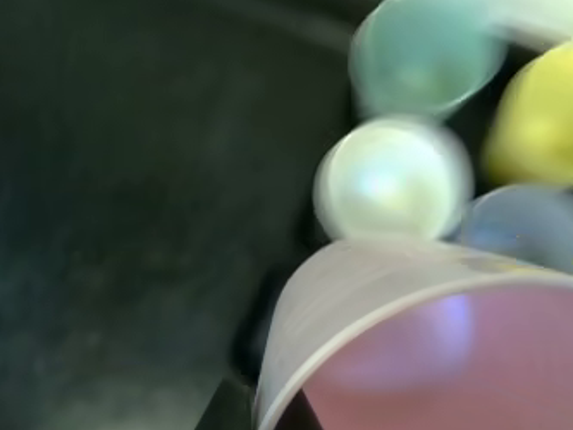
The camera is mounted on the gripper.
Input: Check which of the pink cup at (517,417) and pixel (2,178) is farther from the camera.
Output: Pixel (2,178) is further.
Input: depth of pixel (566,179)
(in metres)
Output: It's roughly 0.315m from the lens.
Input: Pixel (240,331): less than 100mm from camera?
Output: No.
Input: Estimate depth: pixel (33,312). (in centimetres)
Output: The depth is 36.6cm.
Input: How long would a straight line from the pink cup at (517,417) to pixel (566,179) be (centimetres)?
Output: roughly 20.8cm
